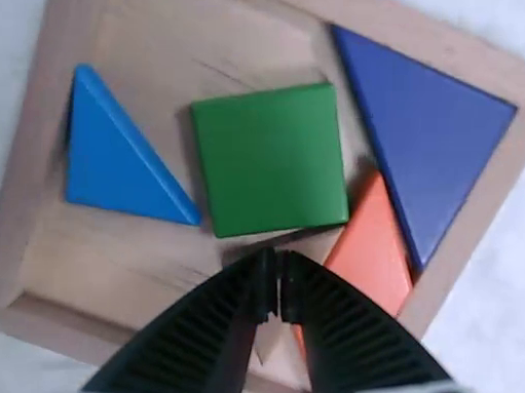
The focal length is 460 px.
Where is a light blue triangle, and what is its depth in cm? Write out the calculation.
Pixel: (115, 158)
Opposite edges: (66, 198), (145, 138)
Apparent span = sqrt((145 - 66)^2 + (198 - 138)^2) = 99 px
Physical span: about 2.6 cm
Distance from the camera = focal length * physical span / apparent span = 460 * 2.6 / 99 = 12.1 cm
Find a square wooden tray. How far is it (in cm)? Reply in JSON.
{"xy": [44, 211], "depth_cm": 12.5}
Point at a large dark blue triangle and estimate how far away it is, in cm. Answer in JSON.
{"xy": [423, 129], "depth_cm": 11.0}
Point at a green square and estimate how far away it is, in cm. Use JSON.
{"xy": [269, 158], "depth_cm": 11.3}
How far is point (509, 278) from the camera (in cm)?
13.1
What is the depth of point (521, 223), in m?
0.126
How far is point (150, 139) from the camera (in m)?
0.119
